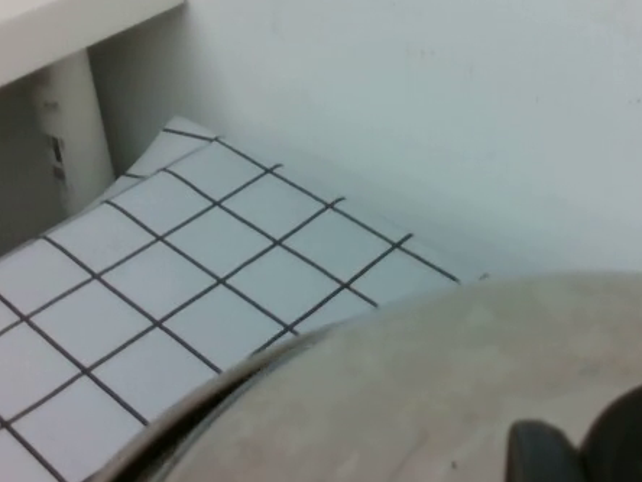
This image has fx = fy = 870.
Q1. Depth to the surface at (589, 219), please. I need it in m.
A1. roughly 0.430 m

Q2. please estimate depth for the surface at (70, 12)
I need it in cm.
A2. roughly 51.7 cm

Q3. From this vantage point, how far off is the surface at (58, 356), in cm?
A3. roughly 37.8 cm

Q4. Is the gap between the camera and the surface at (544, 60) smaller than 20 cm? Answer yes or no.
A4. no

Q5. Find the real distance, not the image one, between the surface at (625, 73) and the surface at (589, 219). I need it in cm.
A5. roughly 8.1 cm

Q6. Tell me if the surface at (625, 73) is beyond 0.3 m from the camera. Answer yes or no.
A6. yes

